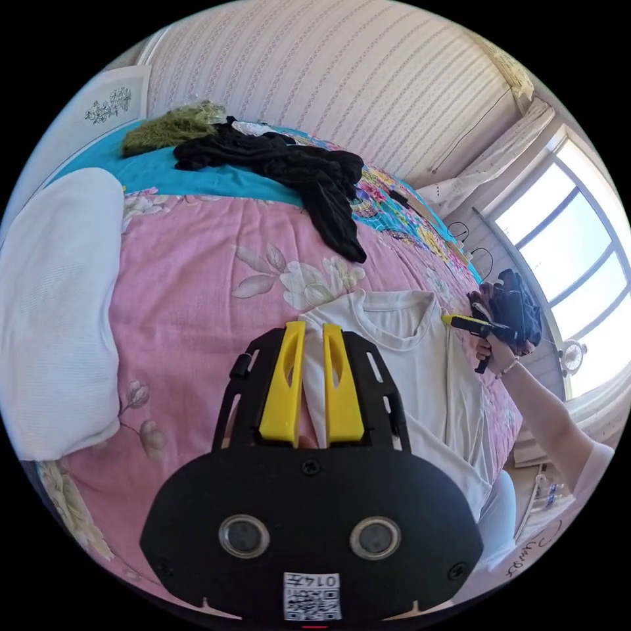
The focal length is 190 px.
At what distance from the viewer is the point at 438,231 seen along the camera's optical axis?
918mm

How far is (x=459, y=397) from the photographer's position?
0.335 metres

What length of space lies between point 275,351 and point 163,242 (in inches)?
10.12

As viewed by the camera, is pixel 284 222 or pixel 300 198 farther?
pixel 300 198

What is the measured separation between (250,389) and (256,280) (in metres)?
0.186

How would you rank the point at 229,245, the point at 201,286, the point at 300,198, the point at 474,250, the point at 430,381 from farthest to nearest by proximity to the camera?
the point at 474,250
the point at 300,198
the point at 430,381
the point at 229,245
the point at 201,286

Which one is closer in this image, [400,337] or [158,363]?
[158,363]

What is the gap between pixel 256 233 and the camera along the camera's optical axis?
0.274 metres

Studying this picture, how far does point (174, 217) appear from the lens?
223 mm

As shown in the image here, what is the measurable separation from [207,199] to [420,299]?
48.1 cm

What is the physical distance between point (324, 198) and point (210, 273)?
29.0cm

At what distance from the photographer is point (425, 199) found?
1355mm

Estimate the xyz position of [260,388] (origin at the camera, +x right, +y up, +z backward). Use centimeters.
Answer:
(-2.4, -2.9, -7.5)

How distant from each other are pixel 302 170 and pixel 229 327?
48.0 centimetres

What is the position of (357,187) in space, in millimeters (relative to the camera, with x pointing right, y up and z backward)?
(158, 524, -602)

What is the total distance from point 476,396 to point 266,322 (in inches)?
21.58

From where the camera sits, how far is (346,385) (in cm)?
7.8

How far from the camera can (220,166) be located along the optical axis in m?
0.344

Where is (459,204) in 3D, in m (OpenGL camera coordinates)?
(1.483, 1.224, -1.336)

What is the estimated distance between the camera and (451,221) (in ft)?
4.925

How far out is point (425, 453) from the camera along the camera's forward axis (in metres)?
0.224

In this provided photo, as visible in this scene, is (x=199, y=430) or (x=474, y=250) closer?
(x=199, y=430)

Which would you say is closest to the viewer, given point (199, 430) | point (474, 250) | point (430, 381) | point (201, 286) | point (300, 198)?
point (199, 430)
